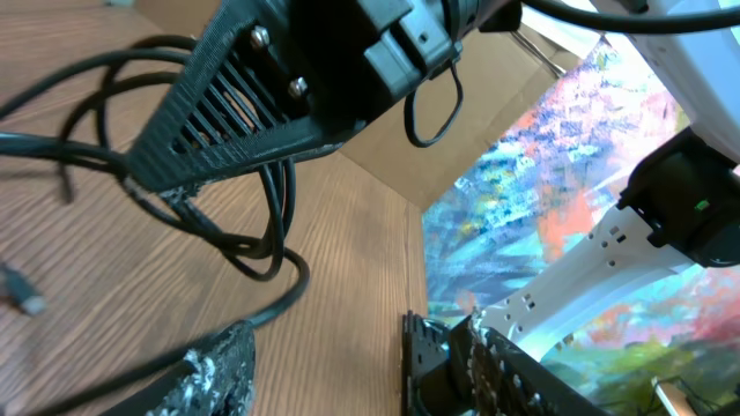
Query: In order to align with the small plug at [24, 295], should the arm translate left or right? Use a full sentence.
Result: Relative to the gripper, the small plug at [24, 295] is on the left.
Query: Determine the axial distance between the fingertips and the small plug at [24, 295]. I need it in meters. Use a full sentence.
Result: Along where the gripper points, the separation between its tips and the small plug at [24, 295] is 0.184 meters.
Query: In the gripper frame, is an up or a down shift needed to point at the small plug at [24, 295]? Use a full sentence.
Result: In the gripper's own frame, pointing straight at the small plug at [24, 295] requires the gripper to move down.
